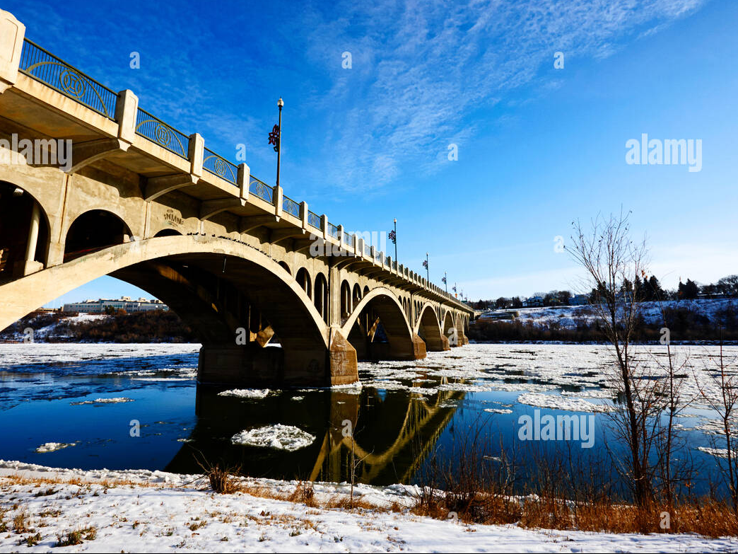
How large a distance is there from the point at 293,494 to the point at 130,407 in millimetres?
15110

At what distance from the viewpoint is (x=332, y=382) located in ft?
84.1

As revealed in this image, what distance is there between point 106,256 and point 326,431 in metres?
9.81

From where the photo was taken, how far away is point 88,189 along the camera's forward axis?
34.5 ft

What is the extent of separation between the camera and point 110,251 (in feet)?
35.7

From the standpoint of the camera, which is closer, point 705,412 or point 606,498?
point 606,498

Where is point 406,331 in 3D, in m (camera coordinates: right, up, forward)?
(4.21, -6.29, 46.18)

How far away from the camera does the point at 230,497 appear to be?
6.56 metres

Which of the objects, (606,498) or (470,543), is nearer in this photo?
(470,543)

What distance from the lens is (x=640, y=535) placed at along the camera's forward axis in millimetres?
5370

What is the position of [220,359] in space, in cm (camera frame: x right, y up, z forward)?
(-1031, -563, 2665)

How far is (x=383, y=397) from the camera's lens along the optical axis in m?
22.3

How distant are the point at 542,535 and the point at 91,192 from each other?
1268 cm

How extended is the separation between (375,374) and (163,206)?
2335 cm

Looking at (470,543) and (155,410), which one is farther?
(155,410)

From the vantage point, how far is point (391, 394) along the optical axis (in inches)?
917

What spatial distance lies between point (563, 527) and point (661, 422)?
14234 mm

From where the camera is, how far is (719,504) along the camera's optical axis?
22.9 ft

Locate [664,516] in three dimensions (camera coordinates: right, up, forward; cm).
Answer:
(428, -348, 602)

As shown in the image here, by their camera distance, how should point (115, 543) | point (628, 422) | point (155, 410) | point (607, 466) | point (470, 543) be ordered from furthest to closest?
point (155, 410) → point (607, 466) → point (628, 422) → point (470, 543) → point (115, 543)

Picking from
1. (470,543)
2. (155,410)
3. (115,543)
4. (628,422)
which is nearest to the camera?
(115,543)

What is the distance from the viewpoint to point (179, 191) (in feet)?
47.1

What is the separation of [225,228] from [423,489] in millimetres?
13951
